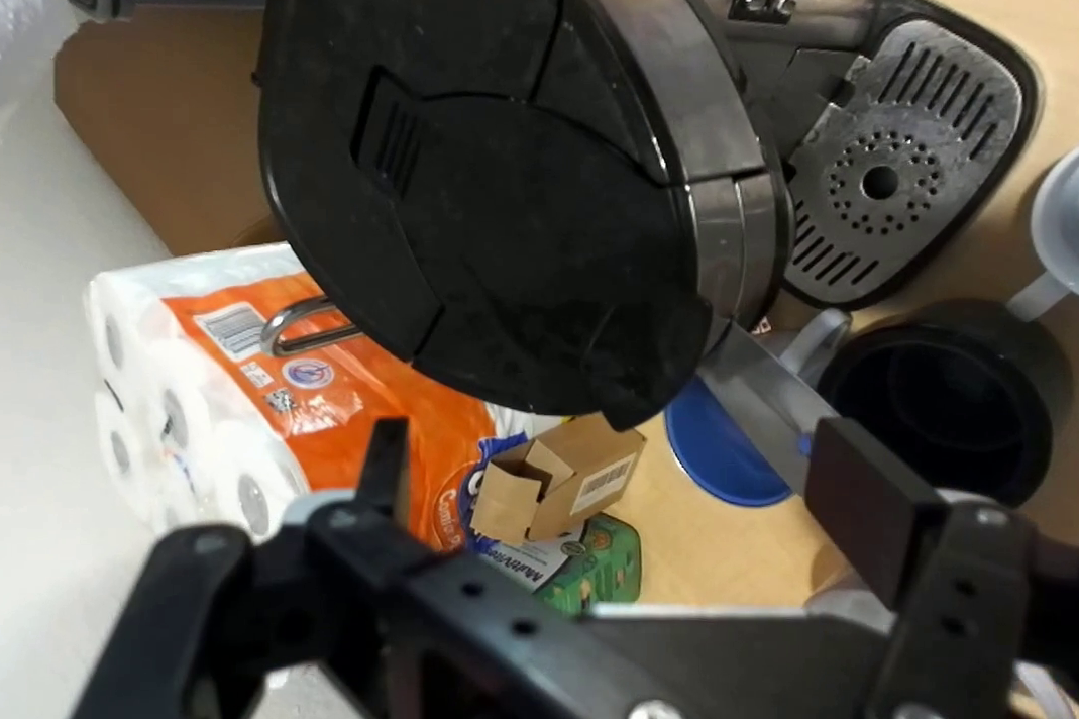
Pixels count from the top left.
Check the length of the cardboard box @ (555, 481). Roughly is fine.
151 mm or so.

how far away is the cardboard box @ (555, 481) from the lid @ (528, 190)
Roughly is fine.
That's roughly 362 mm.

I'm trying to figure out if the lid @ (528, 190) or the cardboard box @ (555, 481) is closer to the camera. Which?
Looks like the lid.

